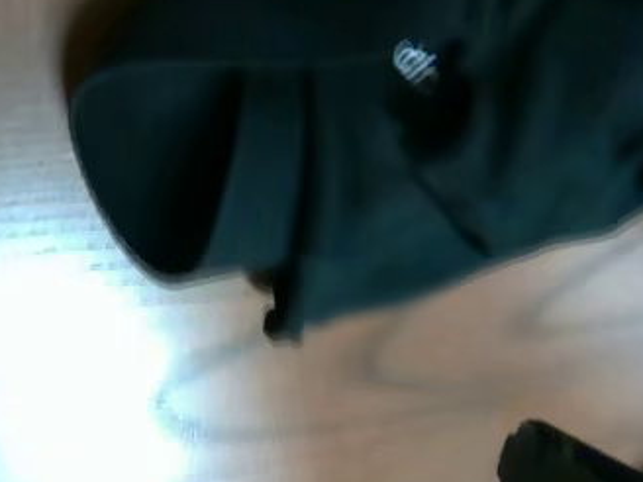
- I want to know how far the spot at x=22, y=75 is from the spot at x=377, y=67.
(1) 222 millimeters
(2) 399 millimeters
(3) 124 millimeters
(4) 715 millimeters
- 3
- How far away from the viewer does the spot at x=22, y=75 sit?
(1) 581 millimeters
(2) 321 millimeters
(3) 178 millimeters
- 3
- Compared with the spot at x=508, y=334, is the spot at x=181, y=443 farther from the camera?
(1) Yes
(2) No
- 2
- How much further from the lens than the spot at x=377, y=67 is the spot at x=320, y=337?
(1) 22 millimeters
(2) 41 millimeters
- 2
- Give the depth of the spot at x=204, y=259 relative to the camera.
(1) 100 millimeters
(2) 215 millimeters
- 2
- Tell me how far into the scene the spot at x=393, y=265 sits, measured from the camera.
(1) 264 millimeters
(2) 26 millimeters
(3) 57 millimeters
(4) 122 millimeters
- 1
